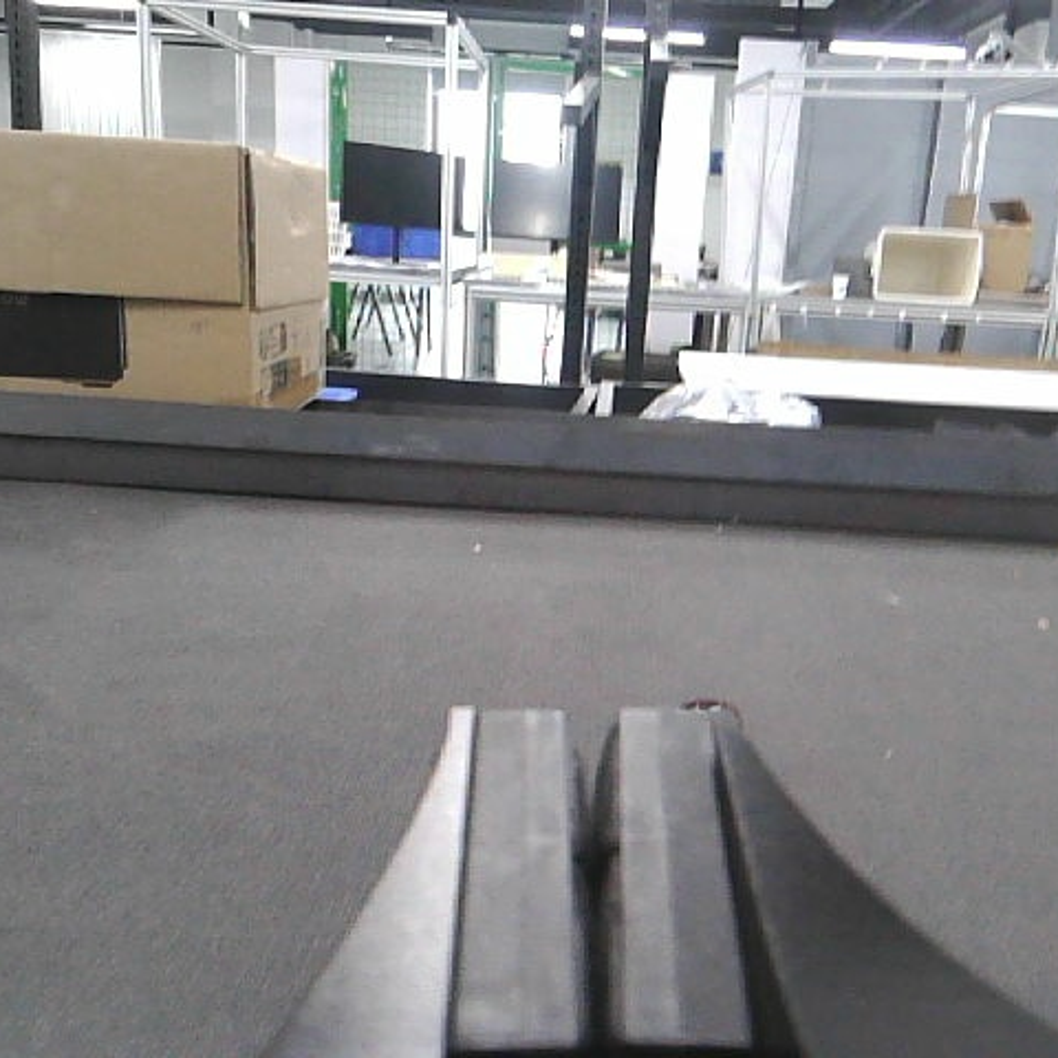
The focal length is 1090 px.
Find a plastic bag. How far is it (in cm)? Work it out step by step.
Location: (719, 402)
Edge pixels: (656, 399), (817, 408)
Apparent size = √((817 − 656)² + (408 − 399)²) = 161 px
Actual size ≈ 24.2 cm
Distance = focal length × actual size ÷ apparent size = 1090 × 24.2 ÷ 161 = 163.8 cm
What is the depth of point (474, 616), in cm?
68.3
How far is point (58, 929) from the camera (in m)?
0.376
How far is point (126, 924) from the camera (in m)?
0.380
